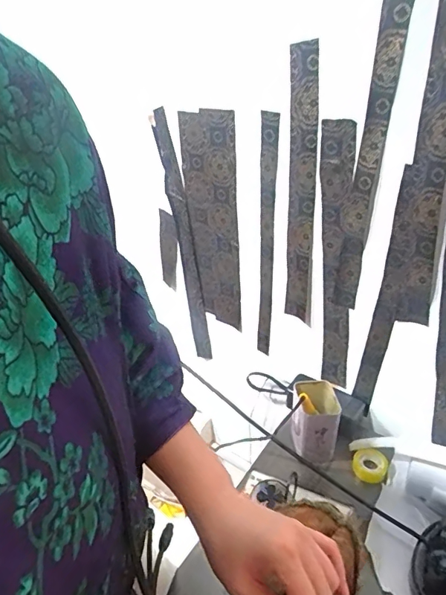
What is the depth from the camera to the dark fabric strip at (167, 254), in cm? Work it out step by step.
Edges: (168, 213), (170, 287)
Actual size across the line of sight ~ 15.2 cm
Apparent size = sqrt((170 - 168)**2 + (287 - 213)**2) = 74 px
Focal length ~ 440 px
Depth = focal length * actual size / apparent size = 440 * 15.2 / 74 = 90.4 cm
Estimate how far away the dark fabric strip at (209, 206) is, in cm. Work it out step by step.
Edges: (210, 109), (217, 320)
Actual size across the line of sight ~ 38.6 cm
Apparent size = sqrt((217 - 210)**2 + (320 - 109)**2) = 211 px
Depth = focal length * actual size / apparent size = 440 * 38.6 / 211 = 80.5 cm
